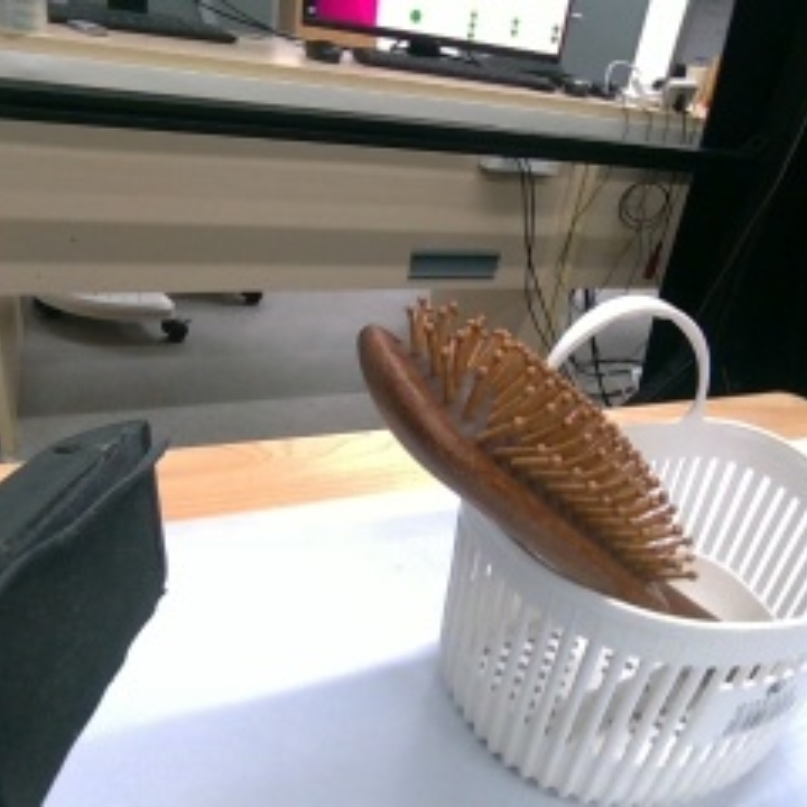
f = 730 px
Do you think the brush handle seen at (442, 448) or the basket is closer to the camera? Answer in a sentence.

In the comparison between the brush handle seen at (442, 448) and the basket, the closer to the camera is the brush handle.

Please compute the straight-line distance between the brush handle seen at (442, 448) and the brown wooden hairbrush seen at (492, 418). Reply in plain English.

Straight-line distance, the brush handle seen at (442, 448) to the brown wooden hairbrush seen at (492, 418): 1.9 cm.

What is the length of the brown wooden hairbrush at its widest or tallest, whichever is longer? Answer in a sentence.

At full length, the brown wooden hairbrush measures close to 12.1 cm.

